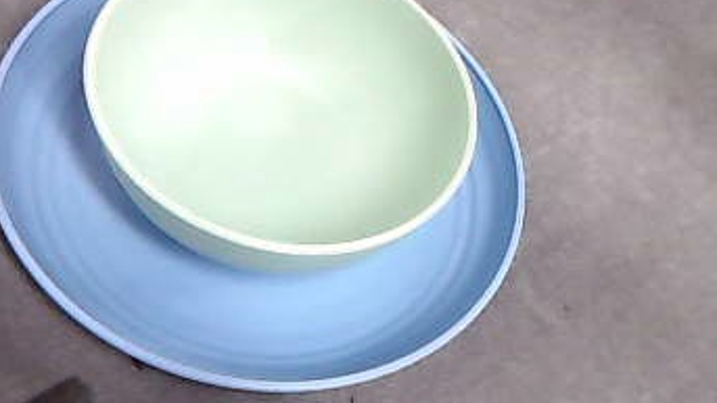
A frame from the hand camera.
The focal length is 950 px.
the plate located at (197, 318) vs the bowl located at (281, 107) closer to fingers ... The plate.
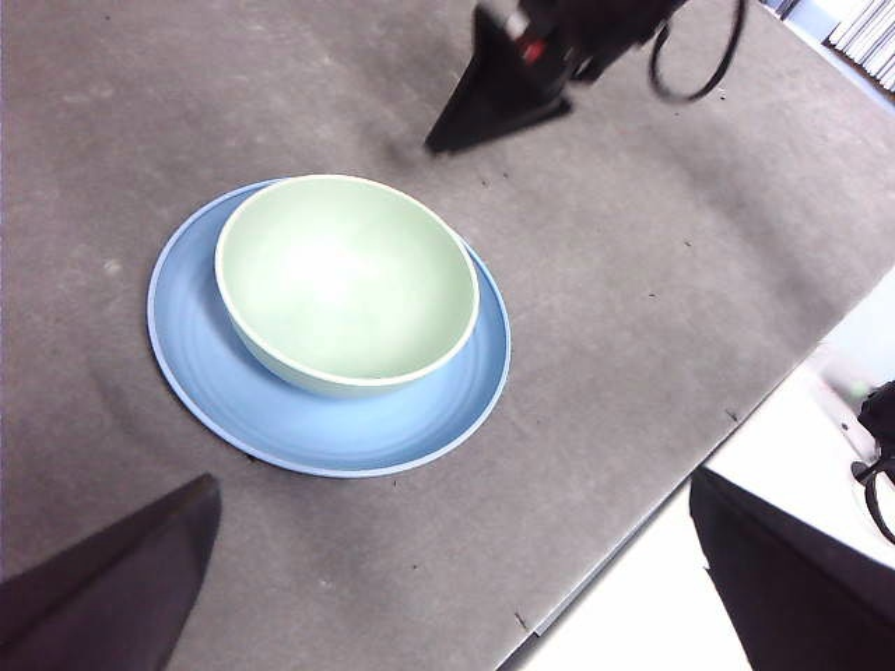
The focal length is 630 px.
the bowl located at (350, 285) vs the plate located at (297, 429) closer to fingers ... The plate.
